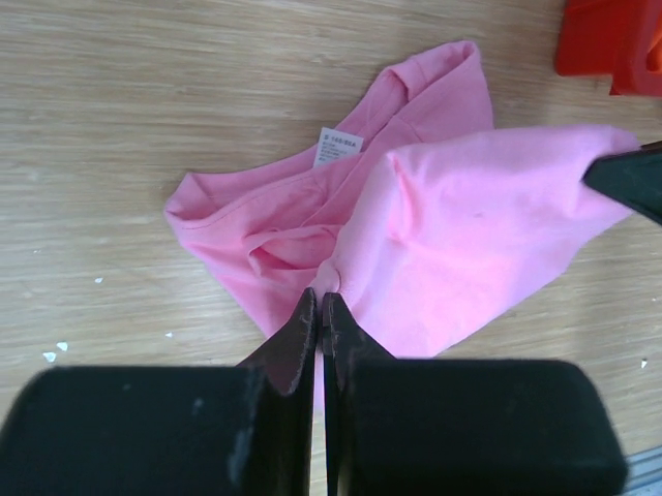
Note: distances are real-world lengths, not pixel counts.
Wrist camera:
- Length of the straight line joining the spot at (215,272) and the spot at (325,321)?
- around 17.4 cm
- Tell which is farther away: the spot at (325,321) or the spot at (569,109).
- the spot at (569,109)
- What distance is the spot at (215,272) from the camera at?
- around 27.2 cm
